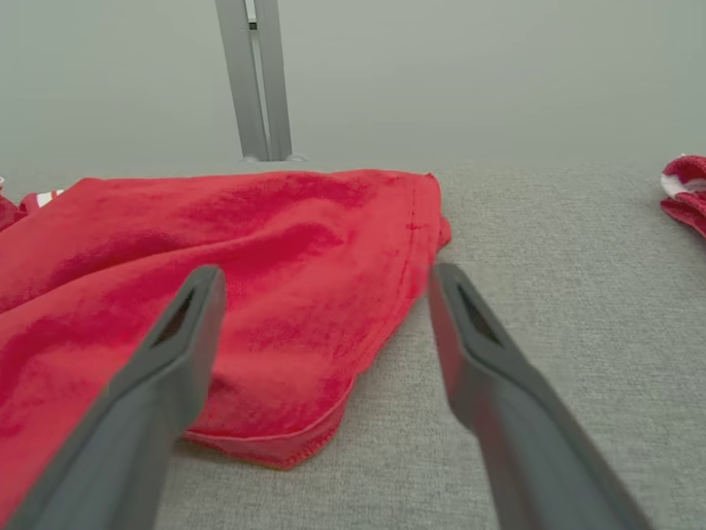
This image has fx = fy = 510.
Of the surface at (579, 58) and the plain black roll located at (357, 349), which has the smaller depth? I can't tell, because I don't see any plain black roll.
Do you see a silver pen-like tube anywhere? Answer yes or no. no
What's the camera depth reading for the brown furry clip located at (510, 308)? The camera can't see the brown furry clip from here.
